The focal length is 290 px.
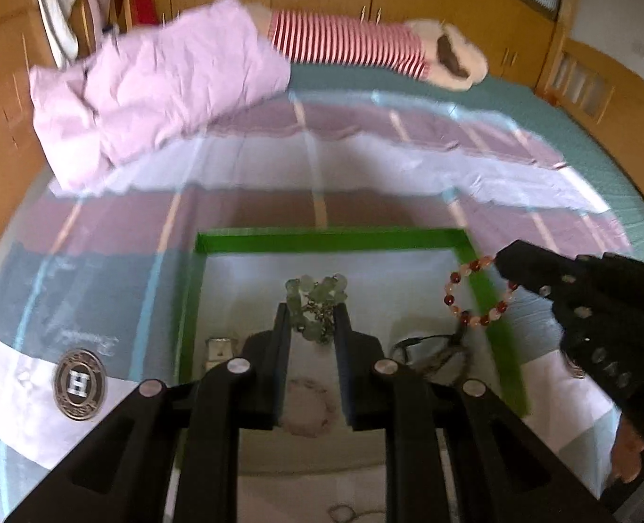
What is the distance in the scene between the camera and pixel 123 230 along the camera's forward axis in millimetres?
321

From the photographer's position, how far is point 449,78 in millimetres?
720

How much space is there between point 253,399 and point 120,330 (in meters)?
0.27

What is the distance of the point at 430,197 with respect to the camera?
41.1cm

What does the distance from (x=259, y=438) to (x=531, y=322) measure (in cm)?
34.2

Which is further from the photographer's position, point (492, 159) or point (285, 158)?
point (492, 159)

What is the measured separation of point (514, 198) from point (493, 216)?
0.11 metres

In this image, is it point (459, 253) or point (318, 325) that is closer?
point (318, 325)

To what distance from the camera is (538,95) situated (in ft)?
3.35

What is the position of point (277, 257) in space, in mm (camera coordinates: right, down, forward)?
(-43, -4, 281)

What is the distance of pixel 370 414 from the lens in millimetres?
67

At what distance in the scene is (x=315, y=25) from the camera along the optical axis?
68.0 centimetres

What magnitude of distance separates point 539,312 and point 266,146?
19.32 inches

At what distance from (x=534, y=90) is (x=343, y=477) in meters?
1.78

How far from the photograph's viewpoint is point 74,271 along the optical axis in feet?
0.90

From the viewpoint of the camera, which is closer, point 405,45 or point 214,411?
point 214,411

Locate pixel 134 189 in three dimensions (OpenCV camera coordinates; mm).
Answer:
(-286, -106, 366)

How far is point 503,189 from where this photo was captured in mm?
449

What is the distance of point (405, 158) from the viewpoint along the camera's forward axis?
44.7 cm

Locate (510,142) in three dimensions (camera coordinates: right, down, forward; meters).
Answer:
(0.484, -0.290, 0.576)

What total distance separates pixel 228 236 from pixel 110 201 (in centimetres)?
26.4

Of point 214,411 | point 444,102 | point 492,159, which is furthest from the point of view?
point 444,102

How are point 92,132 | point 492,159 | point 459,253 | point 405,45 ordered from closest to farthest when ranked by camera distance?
1. point 459,253
2. point 92,132
3. point 492,159
4. point 405,45
